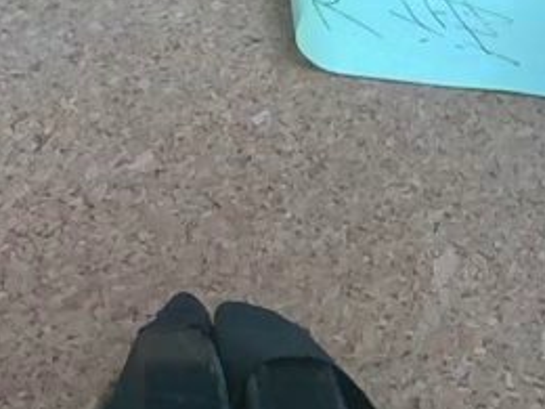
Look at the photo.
the point at (183, 166) z distance from camera - 0.13 metres
deeper object, the point at (107, 124) vs the point at (472, 32) - the point at (472, 32)
depth at the point at (288, 305) - 0.11 metres
the point at (432, 393) or the point at (428, 95) farther away - the point at (428, 95)
the point at (376, 156) distance from lens - 0.14 metres
distance between the point at (183, 166) and the point at (432, 393) - 0.05 metres
